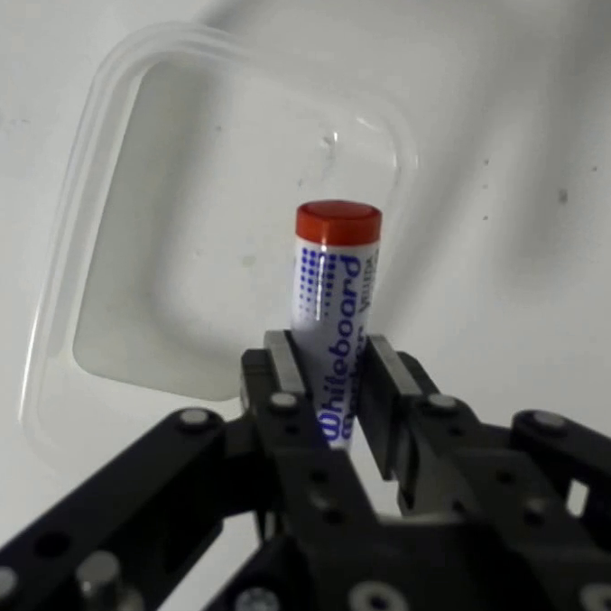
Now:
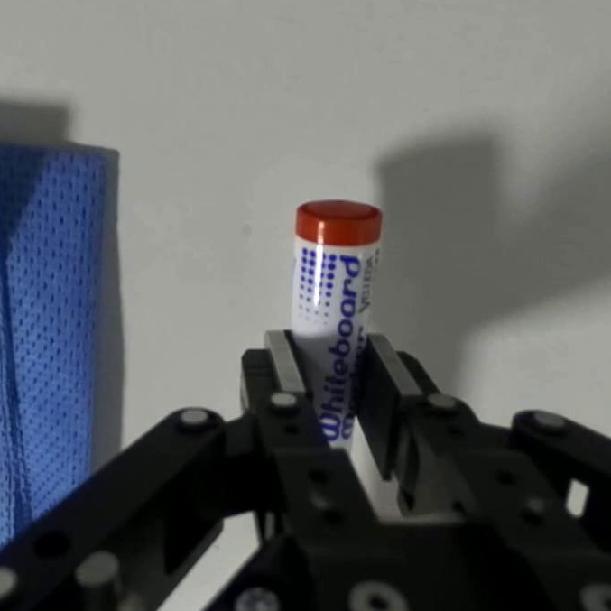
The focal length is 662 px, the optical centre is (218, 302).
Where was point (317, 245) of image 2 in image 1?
moved
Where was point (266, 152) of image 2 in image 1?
out of view
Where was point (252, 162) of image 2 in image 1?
out of view
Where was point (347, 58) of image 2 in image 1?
out of view
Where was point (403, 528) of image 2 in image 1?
on the gripper
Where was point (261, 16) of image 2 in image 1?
out of view
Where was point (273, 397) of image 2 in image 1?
on the gripper
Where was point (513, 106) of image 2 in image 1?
out of view
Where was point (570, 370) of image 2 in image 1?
out of view
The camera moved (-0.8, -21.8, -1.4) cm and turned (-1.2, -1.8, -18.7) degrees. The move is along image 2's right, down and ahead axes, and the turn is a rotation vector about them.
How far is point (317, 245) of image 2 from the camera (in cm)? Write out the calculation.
In image 1: it moved, so can't triangulate
Estimated depth ≈ 14.8 cm
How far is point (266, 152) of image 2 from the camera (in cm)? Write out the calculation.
In image 1: out of view, so can't triangulate
Estimated depth ≈ 17.5 cm
